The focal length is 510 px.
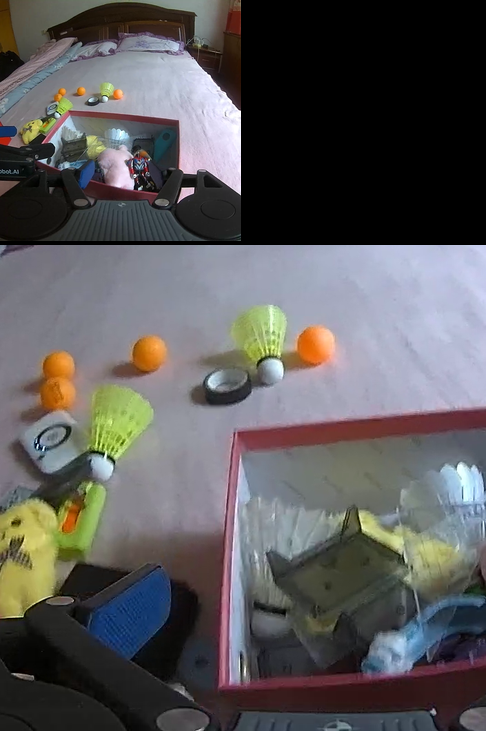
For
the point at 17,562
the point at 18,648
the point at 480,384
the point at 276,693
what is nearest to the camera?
the point at 18,648

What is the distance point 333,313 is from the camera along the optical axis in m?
0.613

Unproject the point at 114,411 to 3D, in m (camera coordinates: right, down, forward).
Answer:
(-0.116, -0.066, 0.449)

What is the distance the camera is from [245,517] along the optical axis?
29.5cm

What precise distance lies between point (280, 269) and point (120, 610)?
0.723m

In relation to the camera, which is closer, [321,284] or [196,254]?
[321,284]

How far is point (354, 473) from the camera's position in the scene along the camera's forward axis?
1.069ft

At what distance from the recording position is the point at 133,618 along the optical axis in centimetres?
12.3

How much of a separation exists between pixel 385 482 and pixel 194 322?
41.4cm

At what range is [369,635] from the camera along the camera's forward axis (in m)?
0.238

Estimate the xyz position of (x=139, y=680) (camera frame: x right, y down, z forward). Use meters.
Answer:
(-0.017, 0.030, 0.076)

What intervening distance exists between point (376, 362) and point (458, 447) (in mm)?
234

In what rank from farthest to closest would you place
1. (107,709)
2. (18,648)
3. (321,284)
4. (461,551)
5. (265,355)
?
(321,284)
(265,355)
(461,551)
(18,648)
(107,709)

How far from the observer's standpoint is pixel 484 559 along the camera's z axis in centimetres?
24.5

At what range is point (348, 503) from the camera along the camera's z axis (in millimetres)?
338

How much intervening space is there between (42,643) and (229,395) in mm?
427

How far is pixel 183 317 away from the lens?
2.180ft

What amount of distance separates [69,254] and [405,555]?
41.41 inches

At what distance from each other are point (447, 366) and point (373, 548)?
0.994ft

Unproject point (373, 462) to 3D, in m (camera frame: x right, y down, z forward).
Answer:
(0.083, -0.016, 0.321)

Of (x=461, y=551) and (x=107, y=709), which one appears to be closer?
(x=107, y=709)

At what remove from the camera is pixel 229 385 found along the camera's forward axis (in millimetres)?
517

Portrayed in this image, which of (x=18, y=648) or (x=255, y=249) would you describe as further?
(x=255, y=249)
